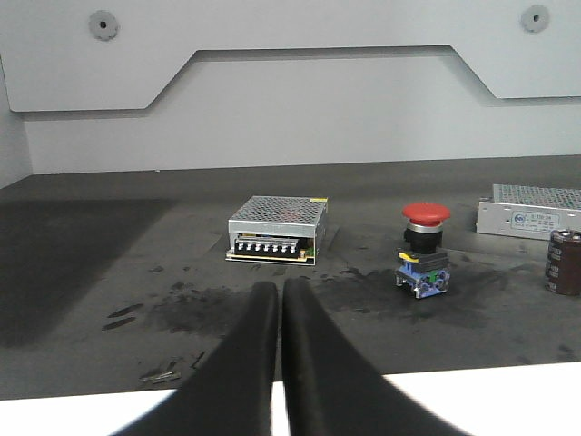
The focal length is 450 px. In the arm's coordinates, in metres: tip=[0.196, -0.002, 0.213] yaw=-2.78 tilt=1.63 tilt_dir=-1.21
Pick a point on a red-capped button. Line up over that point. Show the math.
Red-capped button: pixel (422, 213)
Going straight down, the gripper lands: below the picture
Offset right in the picture ≈ 0.124 m
Offset up in the picture ≈ 0.249 m
Picture right, in the arm's axes = (cos(yaw), sin(yaw)) = (cos(-2.78), sin(-2.78)) = (-0.935, -0.354)
Picture up, in the arm's axes = (-sin(yaw), cos(yaw)) = (0.354, -0.935)
Move = offset right × picture right + offset up × picture up = 0.124 × (-0.935, -0.354) + 0.249 × (0.354, -0.935) = (-0.028, -0.277) m
Target = tip + move = (0.196, -0.002) + (-0.028, -0.277) = (0.168, -0.279) m
Distance to move = √((-0.028)² + (-0.277)²) = 0.278 m
Lined up before moving (within 0.02 m)? 0.278 ≥ 0.02, so no
